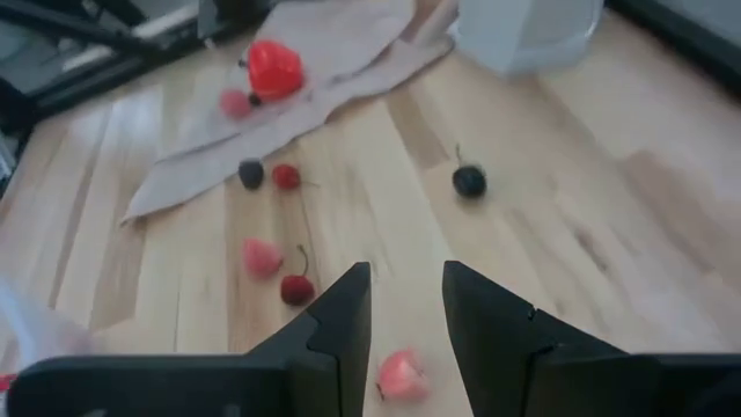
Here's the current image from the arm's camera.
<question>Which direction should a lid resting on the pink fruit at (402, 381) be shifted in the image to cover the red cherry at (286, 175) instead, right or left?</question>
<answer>left</answer>
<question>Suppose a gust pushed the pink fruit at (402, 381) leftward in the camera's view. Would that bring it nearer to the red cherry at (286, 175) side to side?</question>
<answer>yes</answer>
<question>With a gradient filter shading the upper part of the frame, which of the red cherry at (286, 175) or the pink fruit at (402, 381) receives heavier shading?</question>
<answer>the red cherry</answer>
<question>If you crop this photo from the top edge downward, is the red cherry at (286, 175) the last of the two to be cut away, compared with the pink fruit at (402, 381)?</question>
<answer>no</answer>
